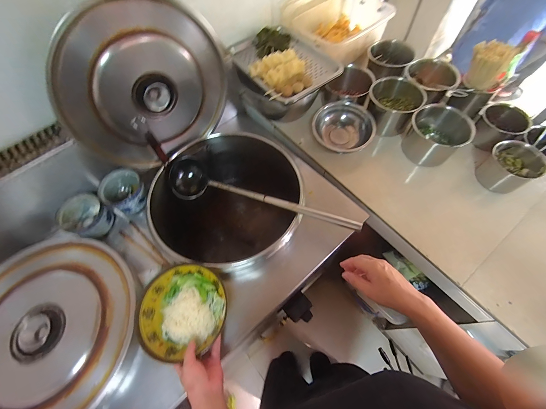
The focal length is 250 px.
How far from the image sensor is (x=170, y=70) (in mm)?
684

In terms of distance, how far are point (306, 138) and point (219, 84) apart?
426 millimetres

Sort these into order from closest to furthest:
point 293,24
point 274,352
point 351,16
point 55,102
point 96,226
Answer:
point 55,102
point 96,226
point 293,24
point 351,16
point 274,352

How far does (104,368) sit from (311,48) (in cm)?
108.1

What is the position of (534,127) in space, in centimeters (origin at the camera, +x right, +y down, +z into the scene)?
(81.9, -24.1, 77.5)

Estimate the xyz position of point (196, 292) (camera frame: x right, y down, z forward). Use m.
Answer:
(-0.186, 0.215, 0.602)

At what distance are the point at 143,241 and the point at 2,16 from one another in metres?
0.645

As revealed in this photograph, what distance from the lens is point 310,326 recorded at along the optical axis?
1.344 meters

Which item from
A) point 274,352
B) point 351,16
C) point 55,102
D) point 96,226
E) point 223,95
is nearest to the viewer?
point 55,102

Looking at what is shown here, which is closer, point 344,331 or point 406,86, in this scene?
point 406,86

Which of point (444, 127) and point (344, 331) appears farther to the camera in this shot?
point (344, 331)

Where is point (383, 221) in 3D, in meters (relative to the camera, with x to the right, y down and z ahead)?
(0.338, 0.052, 0.761)

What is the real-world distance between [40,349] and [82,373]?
0.122 meters

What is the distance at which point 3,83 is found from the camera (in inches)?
25.17

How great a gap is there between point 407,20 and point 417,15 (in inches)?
2.86

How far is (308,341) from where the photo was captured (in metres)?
1.321

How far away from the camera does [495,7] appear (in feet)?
4.946

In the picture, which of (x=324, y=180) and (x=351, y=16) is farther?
(x=351, y=16)

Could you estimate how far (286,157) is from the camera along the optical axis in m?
0.792

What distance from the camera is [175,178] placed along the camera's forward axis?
817 millimetres

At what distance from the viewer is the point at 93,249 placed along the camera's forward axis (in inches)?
26.63

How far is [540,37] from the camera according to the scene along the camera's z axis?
162.2 centimetres

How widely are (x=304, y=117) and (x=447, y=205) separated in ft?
2.017
